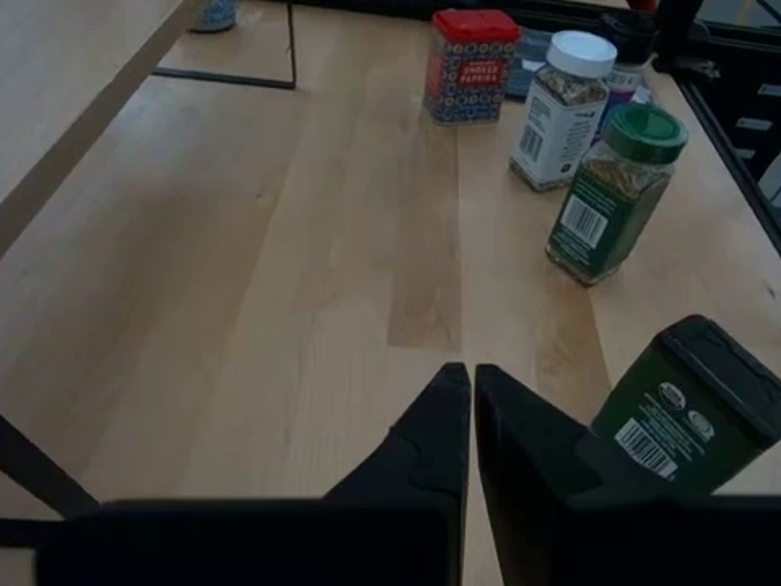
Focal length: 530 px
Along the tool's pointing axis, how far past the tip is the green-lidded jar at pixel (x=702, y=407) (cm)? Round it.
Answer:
Roughly 9 cm ahead of the tips.
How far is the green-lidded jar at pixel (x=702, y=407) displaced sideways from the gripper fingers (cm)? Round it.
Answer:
Maybe 10 cm to the right.
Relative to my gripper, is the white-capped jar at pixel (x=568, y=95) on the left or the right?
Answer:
That's right.
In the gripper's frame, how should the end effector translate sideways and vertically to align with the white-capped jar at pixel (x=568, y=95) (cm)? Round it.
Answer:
The gripper should go 9 cm to the right and 6 cm up.
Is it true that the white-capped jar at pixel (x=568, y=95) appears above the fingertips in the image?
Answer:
Yes.
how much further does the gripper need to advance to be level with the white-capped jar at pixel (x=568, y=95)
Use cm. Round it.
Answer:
29 cm along the approach axis.
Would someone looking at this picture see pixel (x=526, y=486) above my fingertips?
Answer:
No.
